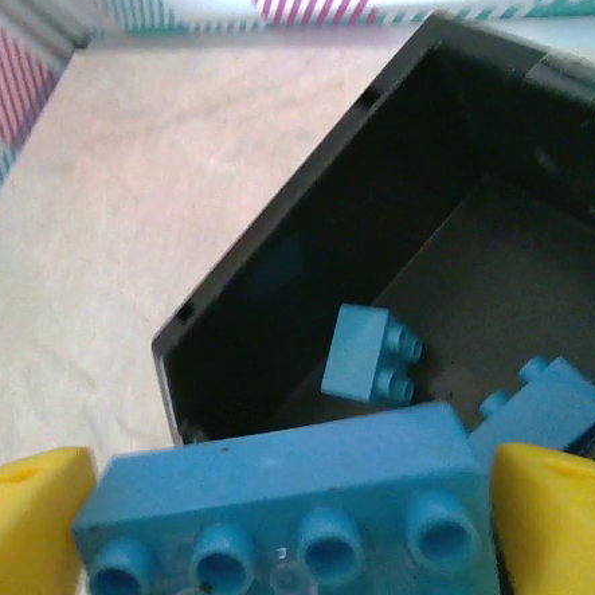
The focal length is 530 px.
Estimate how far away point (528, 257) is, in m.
0.197
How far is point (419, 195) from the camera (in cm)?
19.6
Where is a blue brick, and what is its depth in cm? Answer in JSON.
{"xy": [560, 410], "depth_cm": 14.2}
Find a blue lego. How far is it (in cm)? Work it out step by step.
Location: (365, 504)
Endpoints: (89, 498), (488, 498)
Span in the image = 488 − 89 = 399 px
Real span ≈ 5.9 cm
Distance = focal length × real span / span in the image = 530 × 5.9 / 399 = 7.8 cm
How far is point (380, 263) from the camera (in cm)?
20.7
